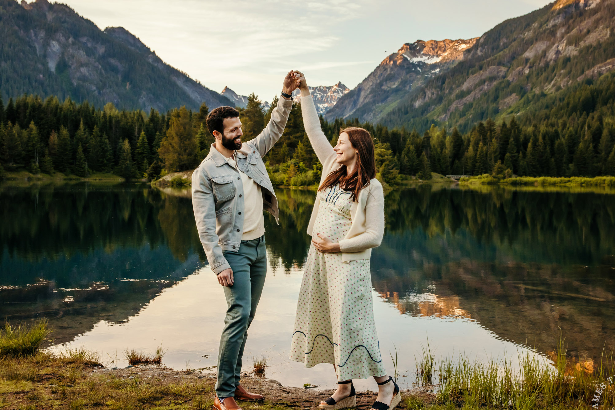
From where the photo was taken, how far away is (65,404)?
460 centimetres

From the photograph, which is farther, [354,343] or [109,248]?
[109,248]

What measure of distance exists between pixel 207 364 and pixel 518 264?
531 inches

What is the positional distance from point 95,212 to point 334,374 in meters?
27.7

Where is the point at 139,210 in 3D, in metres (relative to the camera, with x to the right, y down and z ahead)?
(-11.58, 0.36, 32.42)

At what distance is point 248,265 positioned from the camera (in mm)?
4664

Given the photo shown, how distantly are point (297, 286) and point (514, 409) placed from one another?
323 inches

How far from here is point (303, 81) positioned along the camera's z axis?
5079 millimetres

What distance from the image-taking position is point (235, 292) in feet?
14.8

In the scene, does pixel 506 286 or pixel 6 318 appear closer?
pixel 6 318

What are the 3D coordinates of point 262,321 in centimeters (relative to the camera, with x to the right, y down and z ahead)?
(-93, 238, 973)

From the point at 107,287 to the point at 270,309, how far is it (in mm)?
4776

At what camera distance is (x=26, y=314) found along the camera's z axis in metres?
9.66

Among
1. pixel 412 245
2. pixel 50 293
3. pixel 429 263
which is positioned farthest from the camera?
pixel 412 245

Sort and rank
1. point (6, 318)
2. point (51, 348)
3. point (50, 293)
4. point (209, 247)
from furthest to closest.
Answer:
1. point (50, 293)
2. point (6, 318)
3. point (51, 348)
4. point (209, 247)

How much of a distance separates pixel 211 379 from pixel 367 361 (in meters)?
2.40

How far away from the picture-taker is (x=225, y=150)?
475 centimetres

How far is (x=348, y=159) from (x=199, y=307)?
285 inches

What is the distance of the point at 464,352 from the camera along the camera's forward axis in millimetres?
8103

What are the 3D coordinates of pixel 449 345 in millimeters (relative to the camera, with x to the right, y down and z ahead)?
(2518, 2489, 8507)

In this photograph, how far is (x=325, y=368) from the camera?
7.11m

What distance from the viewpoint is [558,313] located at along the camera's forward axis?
10879 millimetres
